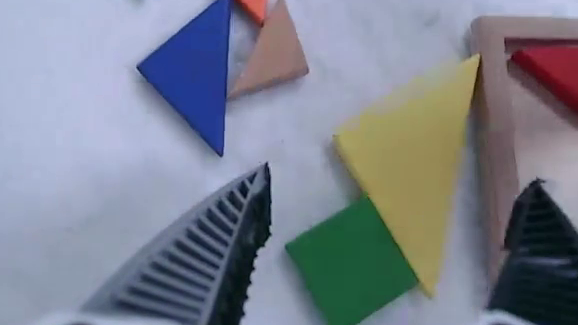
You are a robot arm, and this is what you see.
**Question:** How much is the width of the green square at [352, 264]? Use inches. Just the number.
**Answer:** 1.4

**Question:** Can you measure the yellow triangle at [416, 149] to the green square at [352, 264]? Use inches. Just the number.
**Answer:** 2.0

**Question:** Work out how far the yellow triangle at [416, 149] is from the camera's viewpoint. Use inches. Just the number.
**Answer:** 7.0

